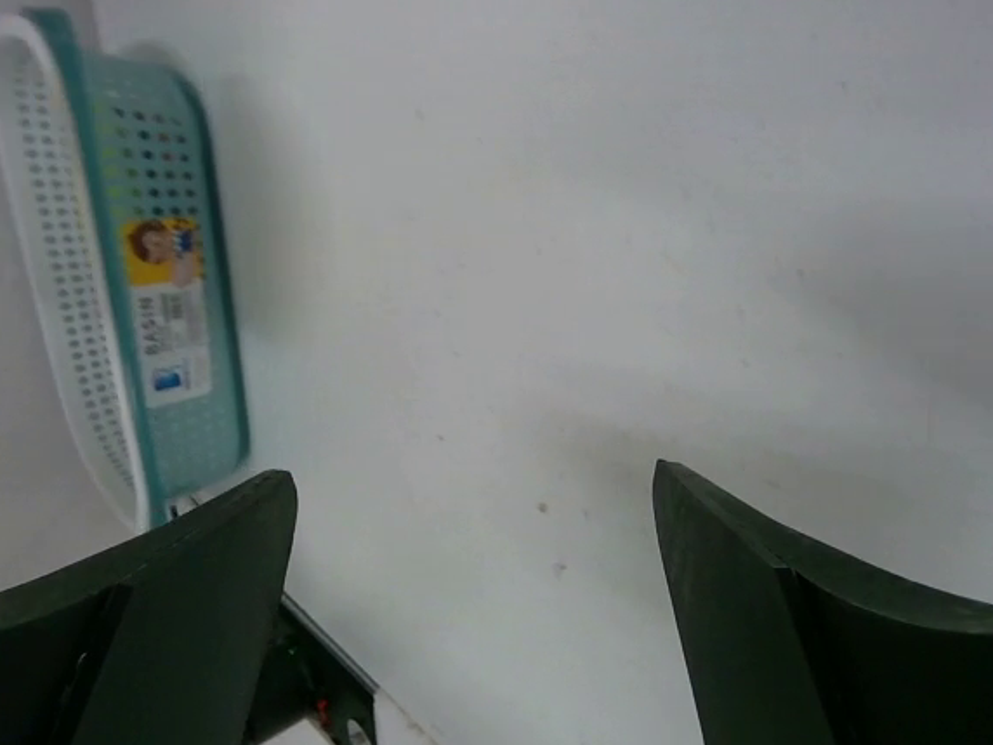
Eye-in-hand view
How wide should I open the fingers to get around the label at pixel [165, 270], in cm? 4.5 cm
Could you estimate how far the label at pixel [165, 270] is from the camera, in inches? 17.3 in
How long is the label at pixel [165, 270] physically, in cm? 12.1 cm
